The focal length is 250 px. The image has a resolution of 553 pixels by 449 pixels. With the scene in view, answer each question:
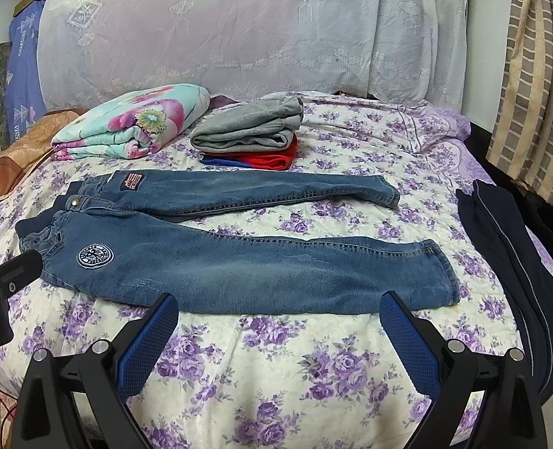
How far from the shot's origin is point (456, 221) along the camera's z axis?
1.366 ft

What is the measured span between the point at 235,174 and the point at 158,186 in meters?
0.15

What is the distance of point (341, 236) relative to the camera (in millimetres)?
366

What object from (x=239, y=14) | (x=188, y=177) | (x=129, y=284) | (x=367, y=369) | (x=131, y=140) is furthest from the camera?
(x=239, y=14)

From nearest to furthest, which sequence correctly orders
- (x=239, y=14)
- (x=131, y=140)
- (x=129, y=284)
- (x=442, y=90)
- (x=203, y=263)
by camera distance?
(x=129, y=284), (x=203, y=263), (x=131, y=140), (x=239, y=14), (x=442, y=90)

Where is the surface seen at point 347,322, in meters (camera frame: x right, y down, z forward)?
(0.075, 0.103, 0.240)

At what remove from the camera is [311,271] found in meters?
0.27

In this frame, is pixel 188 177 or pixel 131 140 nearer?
pixel 188 177

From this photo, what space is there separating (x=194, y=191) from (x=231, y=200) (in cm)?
8.3

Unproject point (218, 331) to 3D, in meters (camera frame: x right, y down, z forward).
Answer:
(-0.058, 0.107, 0.227)

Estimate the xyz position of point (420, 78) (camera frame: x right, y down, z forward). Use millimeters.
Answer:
(533, -546, 695)

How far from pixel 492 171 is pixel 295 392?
0.83 meters

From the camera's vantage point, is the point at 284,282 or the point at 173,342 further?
the point at 284,282

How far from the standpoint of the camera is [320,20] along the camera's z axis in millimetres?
615

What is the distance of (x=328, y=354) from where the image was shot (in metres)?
0.21

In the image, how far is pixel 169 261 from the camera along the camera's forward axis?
11.06 inches

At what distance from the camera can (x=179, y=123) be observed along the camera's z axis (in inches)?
24.37

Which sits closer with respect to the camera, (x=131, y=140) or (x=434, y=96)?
(x=131, y=140)

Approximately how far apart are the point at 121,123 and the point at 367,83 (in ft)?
2.54

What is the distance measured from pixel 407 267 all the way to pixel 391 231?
97 millimetres

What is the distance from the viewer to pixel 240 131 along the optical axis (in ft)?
1.63

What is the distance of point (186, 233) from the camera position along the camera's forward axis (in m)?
0.32

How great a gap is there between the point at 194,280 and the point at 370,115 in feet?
2.45
